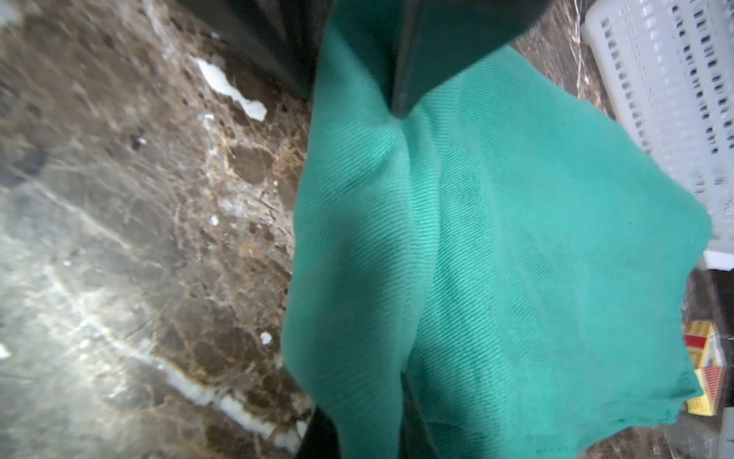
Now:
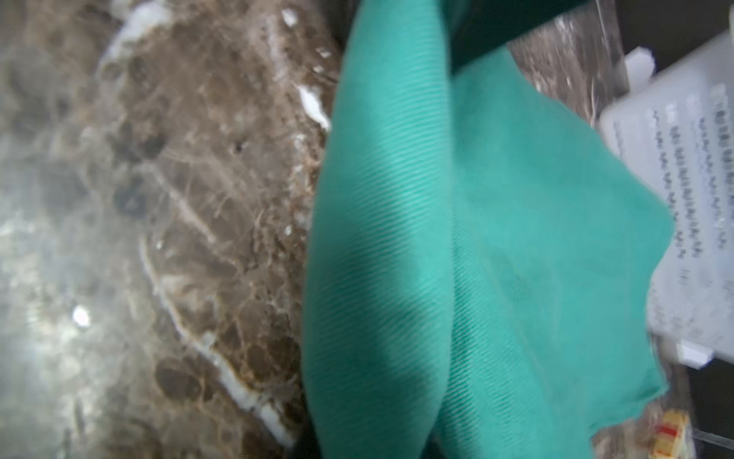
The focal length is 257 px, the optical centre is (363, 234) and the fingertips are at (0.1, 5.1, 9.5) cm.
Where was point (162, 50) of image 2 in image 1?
[16, 49]
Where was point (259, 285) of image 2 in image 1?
[193, 282]
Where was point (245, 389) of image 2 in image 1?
[198, 386]
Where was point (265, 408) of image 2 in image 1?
[224, 400]
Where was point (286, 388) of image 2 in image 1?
[244, 377]
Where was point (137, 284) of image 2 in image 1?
[51, 306]
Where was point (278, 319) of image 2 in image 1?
[222, 312]
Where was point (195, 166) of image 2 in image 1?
[90, 173]
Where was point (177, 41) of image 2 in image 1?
[33, 35]
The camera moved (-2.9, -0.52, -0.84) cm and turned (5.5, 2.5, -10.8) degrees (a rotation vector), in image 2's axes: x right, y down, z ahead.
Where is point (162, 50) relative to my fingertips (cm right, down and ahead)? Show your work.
In image 1: (16, 49)
Lens distortion: small
Without the rotation = (16, 49) rotated by (-5.5, -2.5, 10.8) degrees = (49, 15)
Shift in x = 49 - 162 = -113 px
Pixels from centre = 49 - 363 = -314 px
Depth = (focal length * move right - pixels from centre * move ahead) / shift = (257 * (-2.9) - (-314) * (-0.84)) / (-113) = (-745.3 - 263.76) / (-113) = -1009.06 / (-113) = 8.9 cm
Right of the camera: about -7.0 cm
Down from the camera: about -6.0 cm
From the fingertips = (right, down, depth) - fingertips = (-7.0, -6.0, 8.9) - (0.1, 5.1, 9.5) = (-7.1, -11.1, -0.6) cm
Between the fingers? no
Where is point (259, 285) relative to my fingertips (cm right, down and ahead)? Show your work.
In image 1: (193, 282)
Lens distortion: small
Without the rotation = (193, 282) rotated by (-5.5, -2.5, 10.8) degrees = (165, 274)
Shift in x = 165 - 259 = -94 px
Pixels from centre = 165 - 363 = -198 px
Depth = (focal length * move right - pixels from centre * move ahead) / shift = (257 * (-2.9) - (-198) * (-0.84)) / (-94) = (-745.3 - 166.32) / (-94) = -911.62 / (-94) = 9.7 cm
Right of the camera = (x - centre x) * depth / focal length = (259 - 363) * 9.7 / 257 = -3.9 cm
Down from the camera = (y - centre y) * depth / focal length = (285 - 234) * 9.7 / 257 = 1.9 cm
From the fingertips = (right, down, depth) - fingertips = (-3.9, 1.9, 9.7) - (0.1, 5.1, 9.5) = (-4.0, -3.2, 0.2) cm
Between the fingers? no
